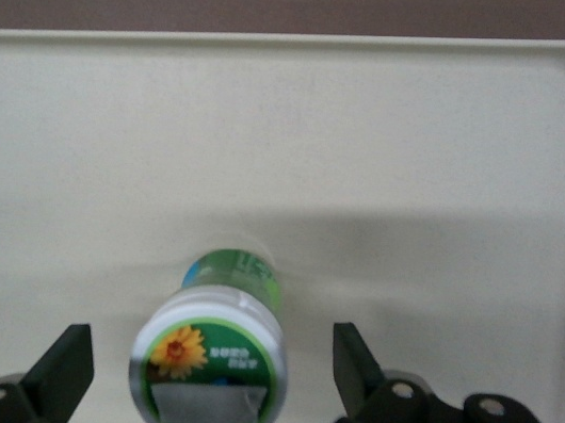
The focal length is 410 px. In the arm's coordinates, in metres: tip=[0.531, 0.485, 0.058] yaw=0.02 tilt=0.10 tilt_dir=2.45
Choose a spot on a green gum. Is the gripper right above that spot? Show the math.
Green gum: at (209, 362)
Where the gripper would land: (214, 327)
Offset right in the picture ≈ 0.001 m
Offset up in the picture ≈ -0.005 m
Picture right, in the arm's axes = (cos(yaw), sin(yaw)) = (cos(0.02), sin(0.02)) = (1.000, 0.020)
Picture up, in the arm's axes = (-sin(yaw), cos(yaw)) = (-0.020, 1.000)
Move = offset right × picture right + offset up × picture up = 0.001 × (1.000, 0.020) + (-0.005) × (-0.020, 1.000) = (0.001, -0.005) m
New position = tip + move = (0.531, 0.485) + (0.001, -0.005) = (0.532, 0.480) m
Distance to move = √(0.001² + (-0.005)²) = 0.005 m
Lined up (within 0.02 m)? 0.005 < 0.02, so yes
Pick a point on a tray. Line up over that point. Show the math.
Tray: at (2, 143)
Where the gripper would land: (214, 327)
Offset right in the picture ≈ -0.123 m
Offset up in the picture ≈ 0.074 m
Picture right, in the arm's axes = (cos(yaw), sin(yaw)) = (cos(0.02), sin(0.02)) = (1.000, 0.020)
Picture up, in the arm's axes = (-sin(yaw), cos(yaw)) = (-0.020, 1.000)
Move = offset right × picture right + offset up × picture up = -0.123 × (1.000, 0.020) + 0.074 × (-0.020, 1.000) = (-0.124, 0.072) m
New position = tip + move = (0.531, 0.485) + (-0.124, 0.072) = (0.407, 0.557) m
Distance to move = √((-0.124)² + 0.072²) = 0.143 m
Already lined up (within 0.02 m)? 0.143 ≥ 0.02, so no
